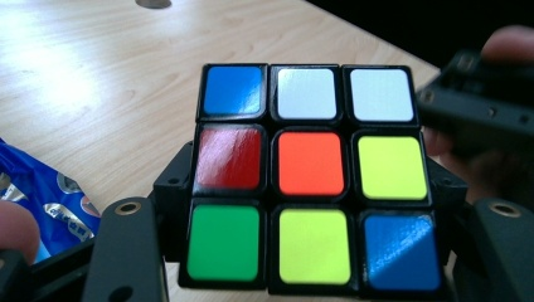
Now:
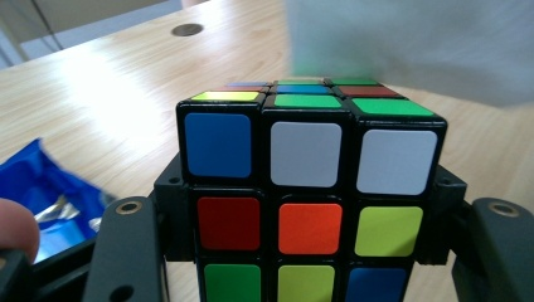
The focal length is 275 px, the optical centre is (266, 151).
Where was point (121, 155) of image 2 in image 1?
[77, 132]
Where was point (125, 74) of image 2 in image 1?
[79, 40]
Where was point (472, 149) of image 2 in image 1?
hidden
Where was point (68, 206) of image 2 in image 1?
[12, 187]
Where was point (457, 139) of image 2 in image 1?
hidden
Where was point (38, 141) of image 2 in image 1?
out of view
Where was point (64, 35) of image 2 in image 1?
out of view
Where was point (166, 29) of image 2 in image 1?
out of view
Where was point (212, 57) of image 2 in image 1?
[181, 38]
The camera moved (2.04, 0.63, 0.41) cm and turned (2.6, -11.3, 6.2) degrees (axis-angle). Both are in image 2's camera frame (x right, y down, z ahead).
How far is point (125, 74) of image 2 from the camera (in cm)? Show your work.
Same point in image 1: (79, 40)
Lens distortion: small
Corrected for the turn = (79, 40) rotated by (-2.6, 11.3, -6.2) degrees = (143, 81)
Disparity in x = 143 - 125 = 18 px
Pixels from centre = 143 - 266 = -123 px
Depth = (focal length · move right - pixels from centre · move ahead) / disparity = (275 · 2.04 - (-123) · 0.41) / 18 = (561 - (-50.43)) / 18 = 611.43 / 18 = 34.0 cm
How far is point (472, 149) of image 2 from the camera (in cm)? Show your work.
Same point in image 1: hidden, so can't triangulate
Estimated depth ≈ 23.0 cm
